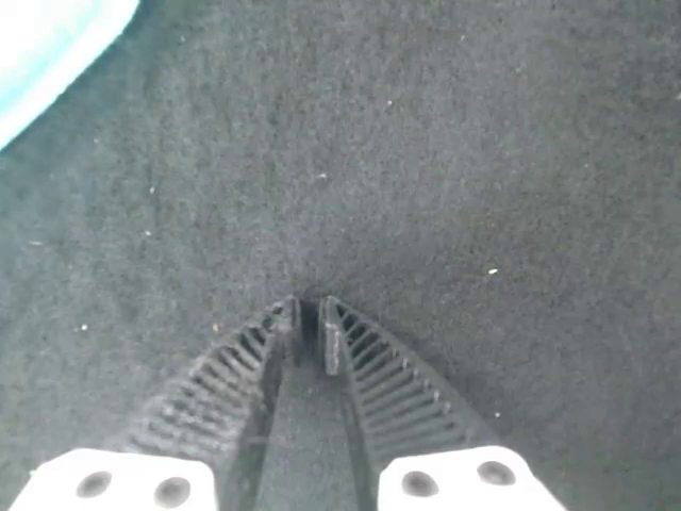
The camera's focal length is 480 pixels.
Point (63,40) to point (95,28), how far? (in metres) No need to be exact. about 0.01 m
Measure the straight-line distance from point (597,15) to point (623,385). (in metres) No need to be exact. about 0.10 m
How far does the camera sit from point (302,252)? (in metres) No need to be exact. about 0.14 m
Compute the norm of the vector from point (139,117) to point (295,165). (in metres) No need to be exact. about 0.05 m
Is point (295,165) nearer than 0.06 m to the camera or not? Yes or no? no
